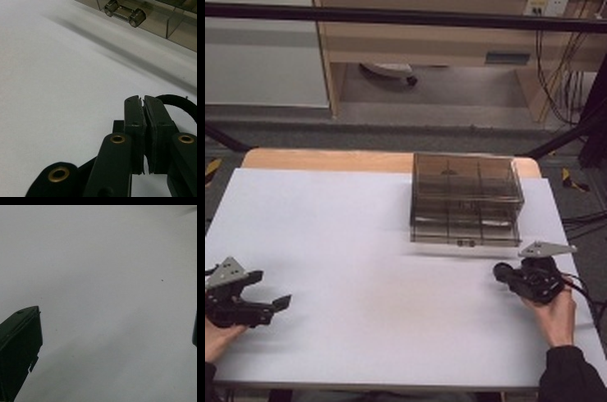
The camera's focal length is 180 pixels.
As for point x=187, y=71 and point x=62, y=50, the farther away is point x=62, y=50.
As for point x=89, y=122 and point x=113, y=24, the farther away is point x=113, y=24.
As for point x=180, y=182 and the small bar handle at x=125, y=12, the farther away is the small bar handle at x=125, y=12.
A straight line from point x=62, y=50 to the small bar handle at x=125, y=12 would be 3.5 inches long.
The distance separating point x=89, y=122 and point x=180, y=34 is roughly 3.8 inches.
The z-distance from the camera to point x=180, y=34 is 4.7 inches.
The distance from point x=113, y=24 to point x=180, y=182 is 7.3 inches.
